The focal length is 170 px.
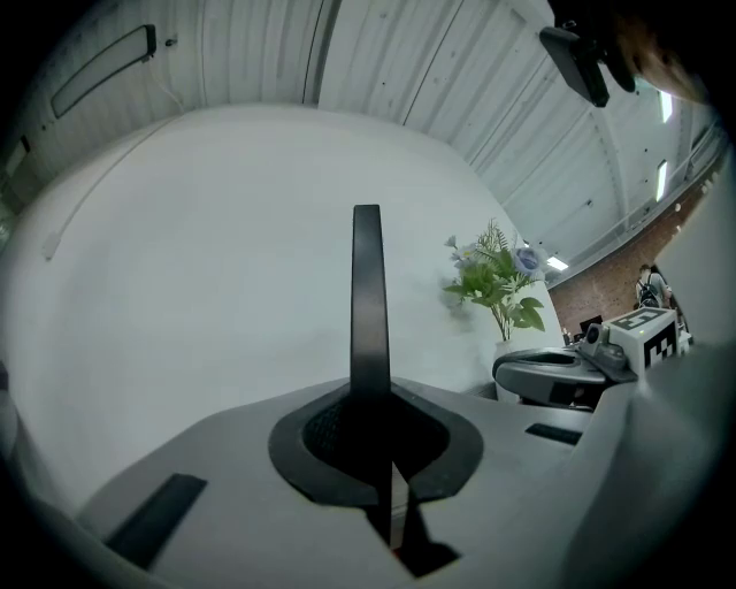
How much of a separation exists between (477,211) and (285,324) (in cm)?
80.1

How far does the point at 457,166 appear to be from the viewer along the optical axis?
0.865 m

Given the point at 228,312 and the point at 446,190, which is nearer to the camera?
the point at 228,312

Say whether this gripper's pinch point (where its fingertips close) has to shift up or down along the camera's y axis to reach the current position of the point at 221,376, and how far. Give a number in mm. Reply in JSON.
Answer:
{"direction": "down", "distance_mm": 61}

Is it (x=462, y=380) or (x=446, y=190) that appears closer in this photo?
(x=462, y=380)

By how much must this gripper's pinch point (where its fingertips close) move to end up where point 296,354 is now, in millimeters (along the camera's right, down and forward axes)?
(-110, 34, 116)

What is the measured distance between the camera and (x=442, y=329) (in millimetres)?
315

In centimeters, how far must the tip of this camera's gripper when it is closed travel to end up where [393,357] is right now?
16.6

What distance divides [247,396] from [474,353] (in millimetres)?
399

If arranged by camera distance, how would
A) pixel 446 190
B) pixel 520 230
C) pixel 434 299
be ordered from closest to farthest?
1. pixel 434 299
2. pixel 446 190
3. pixel 520 230

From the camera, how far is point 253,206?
0.316 meters

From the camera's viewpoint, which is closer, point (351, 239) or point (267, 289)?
point (267, 289)

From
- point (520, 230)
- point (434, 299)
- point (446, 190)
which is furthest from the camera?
point (520, 230)

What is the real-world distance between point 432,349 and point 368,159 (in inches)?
25.48

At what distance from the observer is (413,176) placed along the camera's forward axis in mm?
572

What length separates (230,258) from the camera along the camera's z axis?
10.05 inches

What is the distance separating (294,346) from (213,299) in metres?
0.154

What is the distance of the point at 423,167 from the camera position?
65.7 cm

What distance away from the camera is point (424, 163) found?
27.07 inches

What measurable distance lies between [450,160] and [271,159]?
1.026 meters

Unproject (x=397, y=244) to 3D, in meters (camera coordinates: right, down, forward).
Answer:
(0.063, -0.108, 0.376)

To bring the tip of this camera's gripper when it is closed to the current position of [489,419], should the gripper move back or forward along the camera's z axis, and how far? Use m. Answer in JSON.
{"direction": "back", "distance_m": 0.058}

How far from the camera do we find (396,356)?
26.7 centimetres

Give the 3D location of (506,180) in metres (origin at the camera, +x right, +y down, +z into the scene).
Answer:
(1.499, -1.233, 1.396)

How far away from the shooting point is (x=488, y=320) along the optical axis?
366 millimetres

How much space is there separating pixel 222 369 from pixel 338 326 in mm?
181

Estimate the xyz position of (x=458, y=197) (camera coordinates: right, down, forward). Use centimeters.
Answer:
(36.8, -39.5, 61.8)
